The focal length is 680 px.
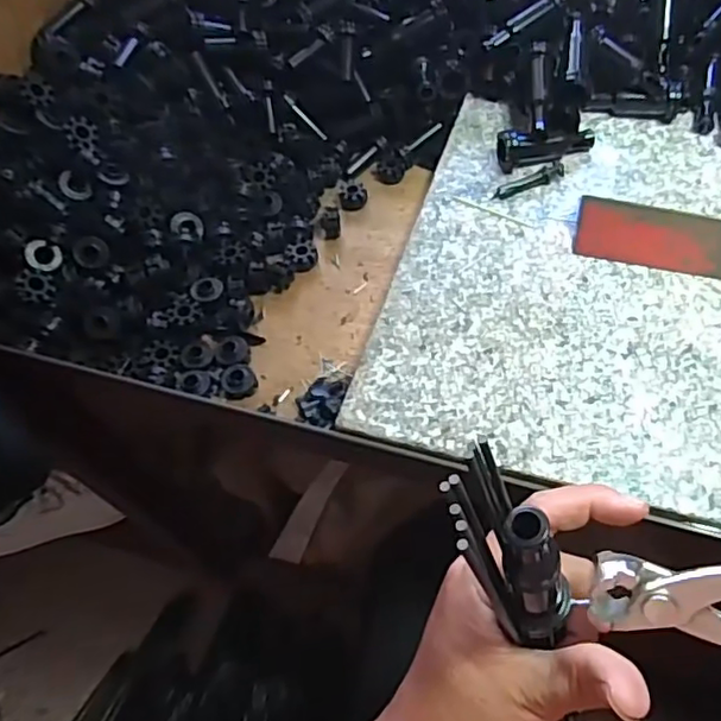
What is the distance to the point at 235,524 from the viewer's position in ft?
3.40

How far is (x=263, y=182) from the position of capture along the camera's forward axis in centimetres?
46.9

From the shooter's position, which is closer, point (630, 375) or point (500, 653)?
point (500, 653)

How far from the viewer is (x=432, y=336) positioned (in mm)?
397

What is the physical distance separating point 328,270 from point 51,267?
15.8 centimetres

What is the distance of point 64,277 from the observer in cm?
43.9

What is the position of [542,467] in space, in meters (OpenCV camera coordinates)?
(0.097, 0.056, 0.347)

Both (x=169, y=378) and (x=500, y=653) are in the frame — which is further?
(x=169, y=378)

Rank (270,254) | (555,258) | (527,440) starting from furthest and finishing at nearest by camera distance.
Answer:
(270,254) → (555,258) → (527,440)

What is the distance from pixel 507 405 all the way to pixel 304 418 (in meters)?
0.12

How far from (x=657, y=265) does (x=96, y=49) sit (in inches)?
14.68

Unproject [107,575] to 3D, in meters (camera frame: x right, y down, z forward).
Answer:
(-0.377, 0.334, 1.147)

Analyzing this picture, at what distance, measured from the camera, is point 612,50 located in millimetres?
460

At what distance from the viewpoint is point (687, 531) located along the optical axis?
325 mm

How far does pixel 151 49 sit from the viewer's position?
0.46 metres

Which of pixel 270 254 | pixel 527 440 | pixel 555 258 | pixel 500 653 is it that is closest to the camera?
pixel 500 653

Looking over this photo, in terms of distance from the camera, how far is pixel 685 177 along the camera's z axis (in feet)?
1.45

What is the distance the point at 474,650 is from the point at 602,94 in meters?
0.39

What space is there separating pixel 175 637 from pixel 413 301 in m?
0.89

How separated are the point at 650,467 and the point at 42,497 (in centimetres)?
88.9

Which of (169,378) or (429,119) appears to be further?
(429,119)

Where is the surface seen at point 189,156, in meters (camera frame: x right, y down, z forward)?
(-0.100, -0.126, 0.452)

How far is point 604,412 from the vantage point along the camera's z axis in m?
0.36
